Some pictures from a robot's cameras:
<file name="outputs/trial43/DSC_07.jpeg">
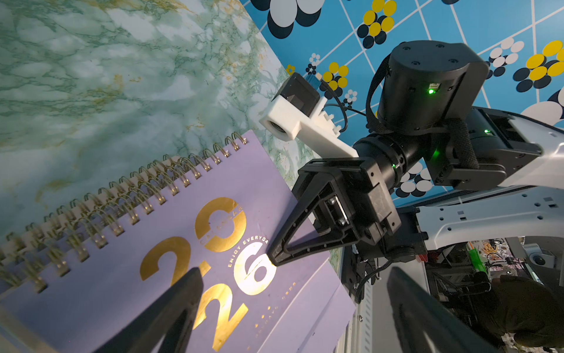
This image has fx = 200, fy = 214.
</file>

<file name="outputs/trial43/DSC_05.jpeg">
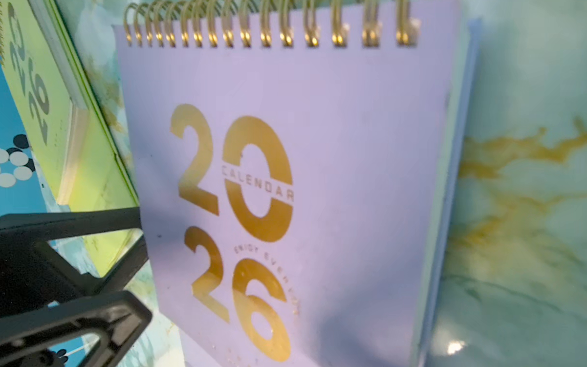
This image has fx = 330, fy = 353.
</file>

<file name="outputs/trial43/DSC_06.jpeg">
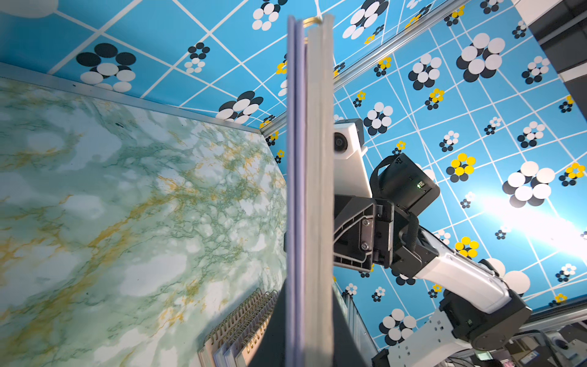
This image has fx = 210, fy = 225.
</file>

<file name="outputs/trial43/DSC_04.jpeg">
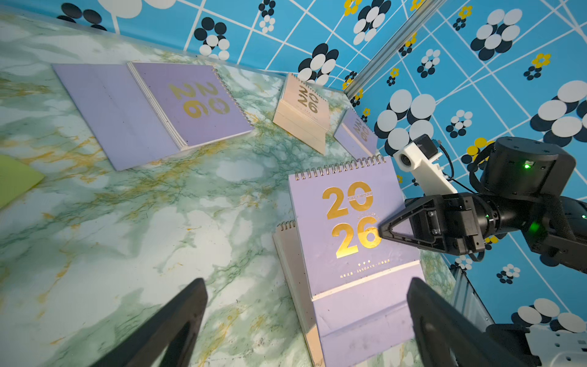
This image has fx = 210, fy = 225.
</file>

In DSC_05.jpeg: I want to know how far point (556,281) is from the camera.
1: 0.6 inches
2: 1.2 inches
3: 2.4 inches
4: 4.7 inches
3
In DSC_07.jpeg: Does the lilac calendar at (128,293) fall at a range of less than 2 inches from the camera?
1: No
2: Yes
1
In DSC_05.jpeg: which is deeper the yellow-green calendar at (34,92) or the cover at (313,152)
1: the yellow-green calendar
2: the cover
1
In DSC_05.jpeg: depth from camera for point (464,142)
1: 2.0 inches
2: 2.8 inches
2
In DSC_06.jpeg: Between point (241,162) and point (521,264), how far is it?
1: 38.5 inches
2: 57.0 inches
1
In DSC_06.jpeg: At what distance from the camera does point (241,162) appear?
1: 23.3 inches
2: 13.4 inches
1
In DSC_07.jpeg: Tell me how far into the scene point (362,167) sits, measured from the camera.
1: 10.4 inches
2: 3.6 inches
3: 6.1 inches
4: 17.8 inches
3
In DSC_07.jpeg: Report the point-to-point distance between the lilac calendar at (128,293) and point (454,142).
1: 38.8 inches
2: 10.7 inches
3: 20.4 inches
2
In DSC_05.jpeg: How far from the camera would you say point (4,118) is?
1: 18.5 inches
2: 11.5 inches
1
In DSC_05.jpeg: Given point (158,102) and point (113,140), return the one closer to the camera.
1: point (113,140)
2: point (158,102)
2
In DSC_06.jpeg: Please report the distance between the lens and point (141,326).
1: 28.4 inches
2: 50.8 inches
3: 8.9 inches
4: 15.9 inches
3
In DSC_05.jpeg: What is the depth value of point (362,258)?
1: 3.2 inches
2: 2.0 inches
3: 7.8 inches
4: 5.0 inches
1
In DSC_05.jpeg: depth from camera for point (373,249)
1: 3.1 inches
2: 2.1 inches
1
